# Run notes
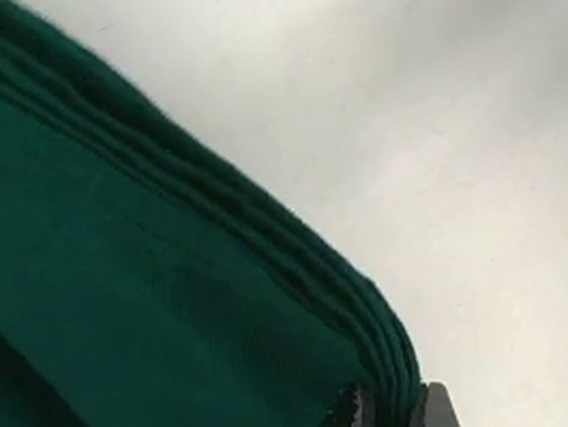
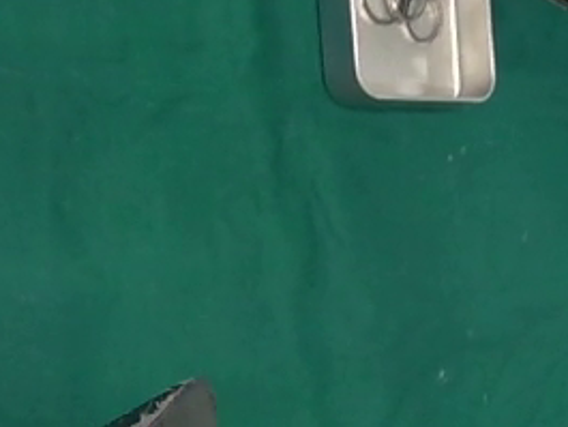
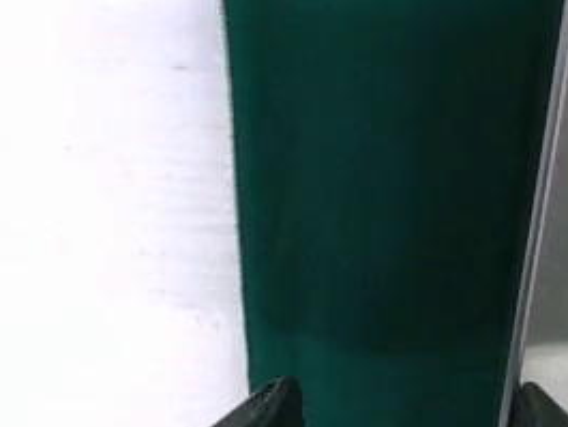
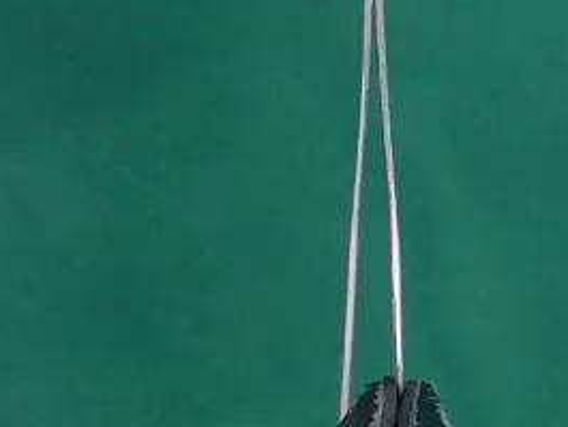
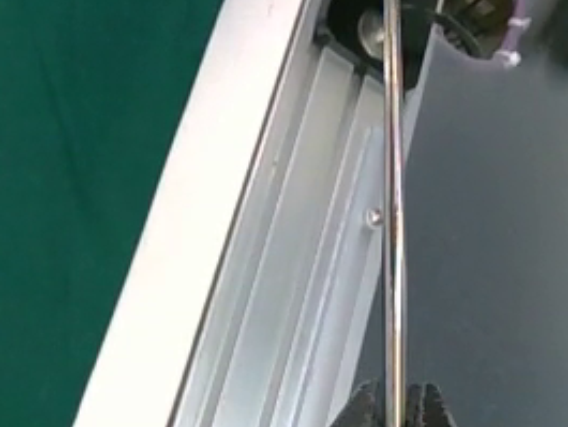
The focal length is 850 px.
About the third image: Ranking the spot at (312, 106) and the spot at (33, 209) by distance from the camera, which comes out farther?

spot at (33, 209)

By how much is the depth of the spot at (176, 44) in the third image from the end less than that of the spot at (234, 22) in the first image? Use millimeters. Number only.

183

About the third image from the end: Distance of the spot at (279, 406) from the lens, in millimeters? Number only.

130

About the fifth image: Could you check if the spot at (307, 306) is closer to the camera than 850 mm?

yes

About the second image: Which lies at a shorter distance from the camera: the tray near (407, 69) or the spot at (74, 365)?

spot at (74, 365)

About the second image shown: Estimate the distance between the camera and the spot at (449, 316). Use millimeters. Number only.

449

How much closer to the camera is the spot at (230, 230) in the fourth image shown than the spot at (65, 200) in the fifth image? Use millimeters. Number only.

77

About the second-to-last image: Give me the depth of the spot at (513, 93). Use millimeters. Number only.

329

